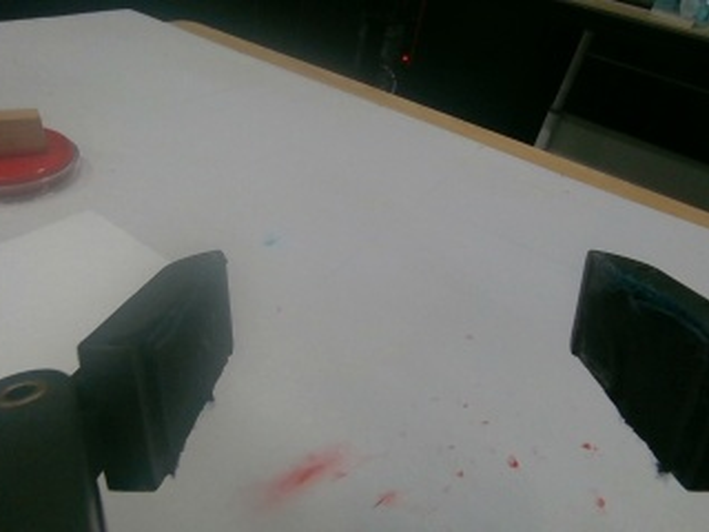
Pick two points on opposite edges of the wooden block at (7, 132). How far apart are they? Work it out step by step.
True span ≈ 2.6 cm
Opposite edges: (6, 109), (9, 153)
Span in the image = √((9 − 6)² + (153 − 109)²) = 44 px
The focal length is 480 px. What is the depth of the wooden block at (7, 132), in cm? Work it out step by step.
Distance = focal length × true span / span in the image = 480 × 2.6 / 44 = 28.4 cm
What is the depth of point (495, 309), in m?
0.28
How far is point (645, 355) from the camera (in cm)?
8.0
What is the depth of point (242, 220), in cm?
30.5
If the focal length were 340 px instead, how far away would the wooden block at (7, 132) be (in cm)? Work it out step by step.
Distance = focal length × true span / span in the image = 340 × 2.6 / 44 = 20.1 cm
